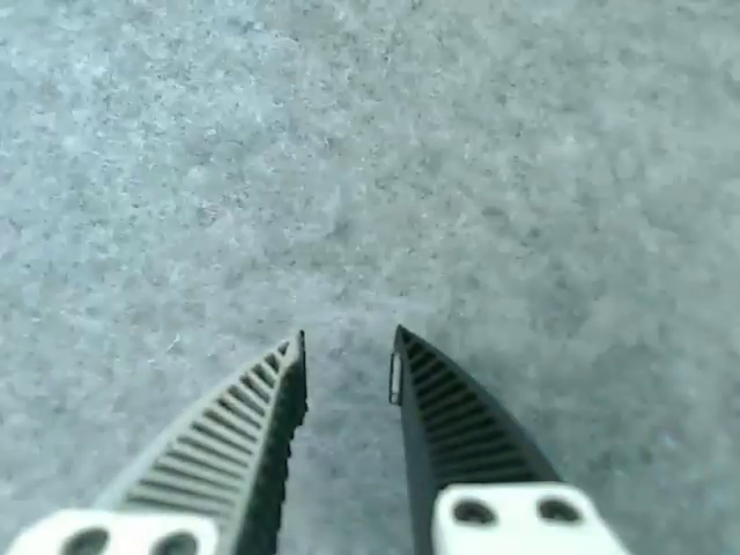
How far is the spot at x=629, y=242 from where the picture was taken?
The spot at x=629, y=242 sits about 6.3 inches away.
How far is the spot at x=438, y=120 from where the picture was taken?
The spot at x=438, y=120 sits about 6.5 inches away.
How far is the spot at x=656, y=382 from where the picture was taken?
The spot at x=656, y=382 sits about 5.9 inches away.
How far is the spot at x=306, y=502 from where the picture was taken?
The spot at x=306, y=502 sits about 5.4 inches away.
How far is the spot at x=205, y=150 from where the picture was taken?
The spot at x=205, y=150 sits about 6.2 inches away.
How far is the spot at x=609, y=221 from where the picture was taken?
The spot at x=609, y=221 sits about 6.3 inches away.
